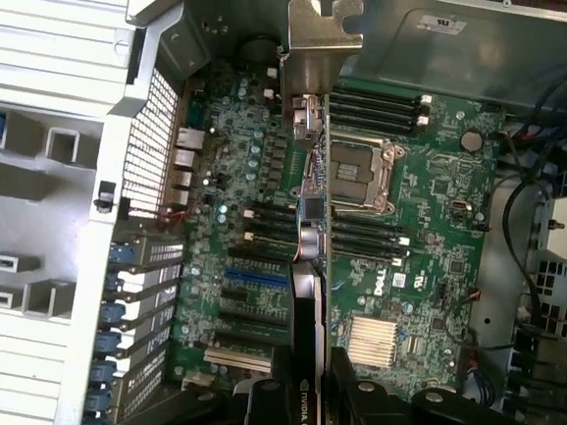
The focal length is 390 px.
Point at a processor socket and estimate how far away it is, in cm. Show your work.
Location: (361, 161)
Opposite edges: (357, 211), (369, 138)
Apparent size = sqrt((369 - 357)^2 + (211 - 138)^2) = 74 px
Physical size ≈ 7.2 cm
Distance from the camera = focal length * physical size / apparent size = 390 * 7.2 / 74 = 37.9 cm
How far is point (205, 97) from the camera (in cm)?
37.8
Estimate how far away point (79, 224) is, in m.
0.398
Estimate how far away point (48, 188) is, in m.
0.397
